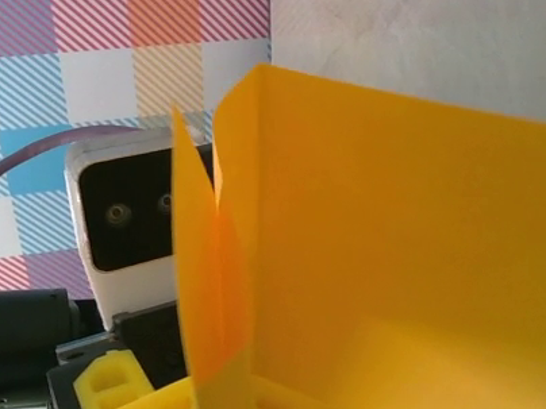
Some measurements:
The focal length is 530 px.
| pixel column 134, row 195 distance from viewpoint (centimetres) | 18 |
| distance between pixel column 402, row 320 and pixel column 348, row 15 (centimetres) | 33 |
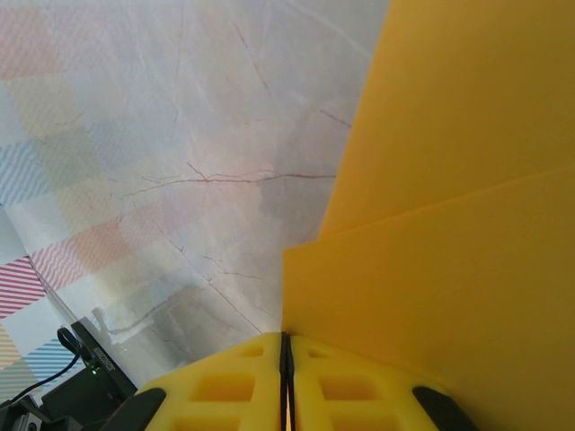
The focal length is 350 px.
| pixel column 173, row 19 distance from viewpoint (centimetres) | 7 |
| distance between pixel column 396, row 39 and pixel column 173, row 19 (centimetres) | 5 |
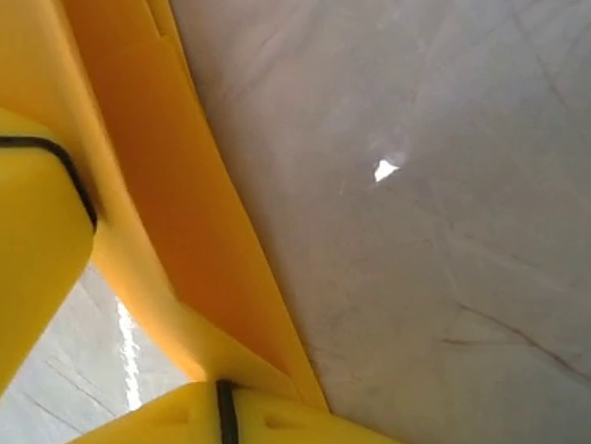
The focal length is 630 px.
| pixel column 393, row 311 distance from viewpoint (centimetres) | 7 |
| distance between pixel column 196, row 212 and pixel column 251, row 144 (centimetres) | 1 |
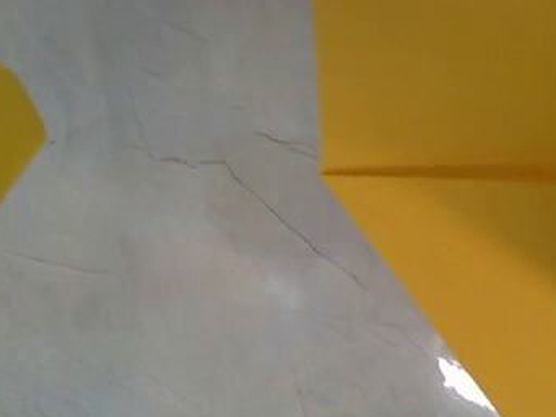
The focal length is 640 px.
| pixel column 407, row 87 distance from viewpoint (centimetres) | 16 |
| distance between pixel column 555, row 248 and pixel column 379, row 116 (centimetres) | 6 |
